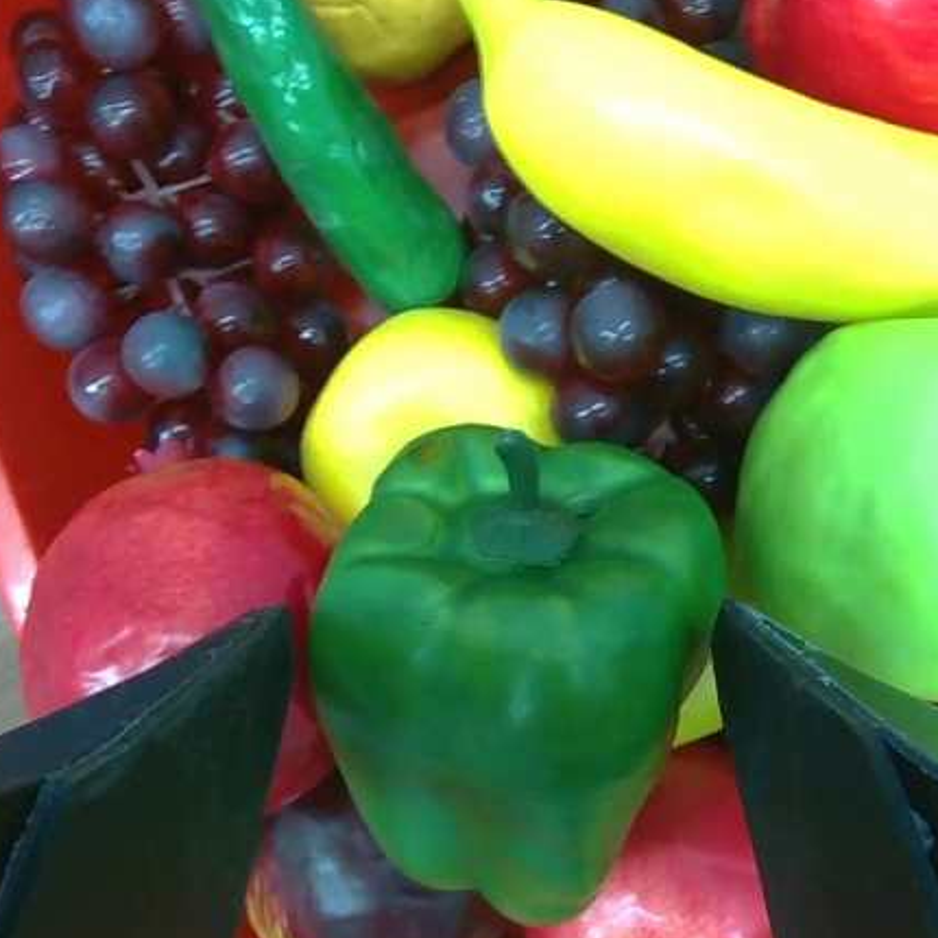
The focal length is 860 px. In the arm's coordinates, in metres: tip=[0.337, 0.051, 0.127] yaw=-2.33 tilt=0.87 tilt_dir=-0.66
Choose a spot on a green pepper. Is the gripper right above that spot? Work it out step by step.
Green pepper: at (518, 605)
Where the gripper would land: (500, 625)
Error right in the image ≈ 0.006 m
Error up in the image ≈ 0.006 m
Image right, in the arm's axes = (cos(yaw), sin(yaw)) = (cos(-2.33), sin(-2.33)) = (-0.688, -0.725)
Image up, in the arm's axes = (-sin(yaw), cos(yaw)) = (0.725, -0.688)
Move = error right · image right + error up · image up = 0.006 · (-0.688, -0.725) + 0.006 · (0.725, -0.688) = (0.000, -0.008) m
Goal = tip + move = (0.337, 0.051) + (0.000, -0.008) = (0.337, 0.043) m
Distance to move = √(0.000² + (-0.008)²) = 0.008 m
Lined up (within 0.02 m)? 0.008 < 0.02, so yes
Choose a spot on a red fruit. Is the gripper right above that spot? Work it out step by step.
Red fruit: at (188, 546)
Where the gripper would land: (500, 625)
Error right in the image ≈ -0.058 m
Error up in the image ≈ 0.014 m
Image right, in the arm's axes = (cos(yaw), sin(yaw)) = (cos(-2.33), sin(-2.33)) = (-0.688, -0.725)
Image up, in the arm's axes = (-sin(yaw), cos(yaw)) = (0.725, -0.688)
Move = error right · image right + error up · image up = -0.058 · (-0.688, -0.725) + 0.014 · (0.725, -0.688) = (0.050, 0.032) m
Goal = tip + move = (0.337, 0.051) + (0.050, 0.032) = (0.387, 0.083) m
Distance to move = √(0.050² + 0.032²) = 0.059 m
Lined up (within 0.02 m)? 0.059 ≥ 0.02, so no
